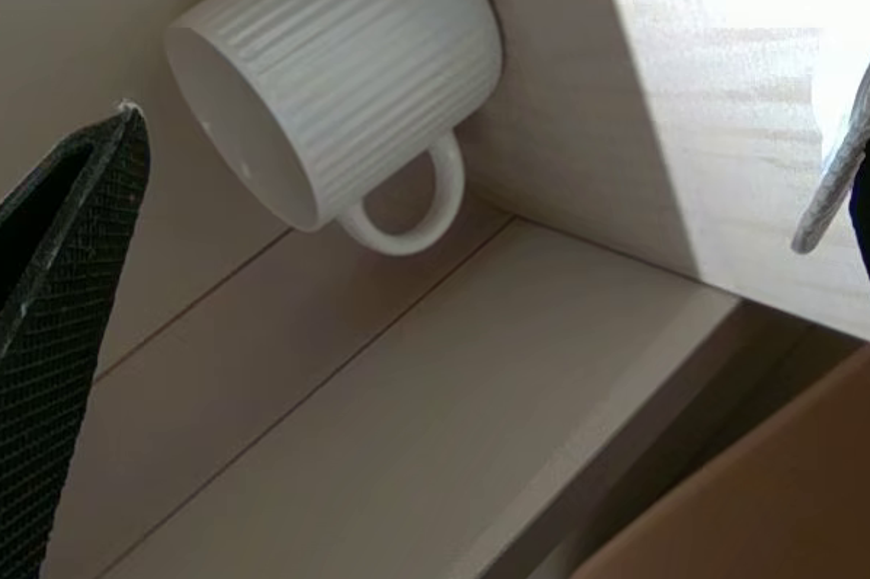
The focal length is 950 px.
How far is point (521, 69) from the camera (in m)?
0.365
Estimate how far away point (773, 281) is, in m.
0.327
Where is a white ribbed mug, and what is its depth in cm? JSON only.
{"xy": [336, 72], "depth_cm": 32.0}
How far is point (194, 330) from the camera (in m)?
0.390
